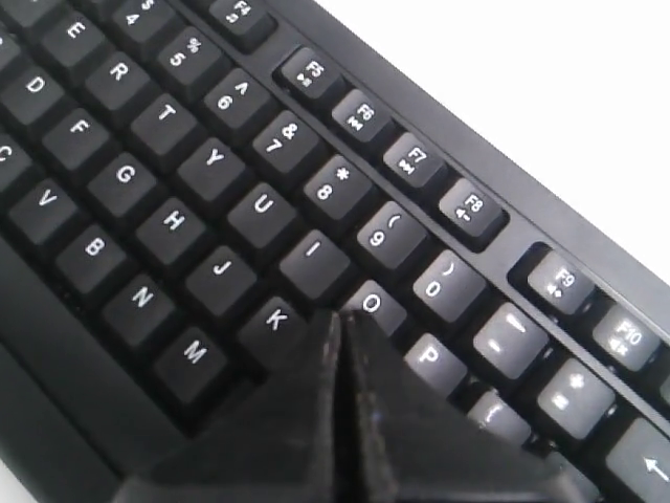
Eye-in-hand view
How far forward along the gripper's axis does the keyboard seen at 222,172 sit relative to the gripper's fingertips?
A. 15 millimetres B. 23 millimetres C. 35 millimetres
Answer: C. 35 millimetres
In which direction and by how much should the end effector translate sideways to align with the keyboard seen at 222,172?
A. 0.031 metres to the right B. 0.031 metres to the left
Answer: B. 0.031 metres to the left
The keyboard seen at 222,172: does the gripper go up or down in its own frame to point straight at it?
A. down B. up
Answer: B. up
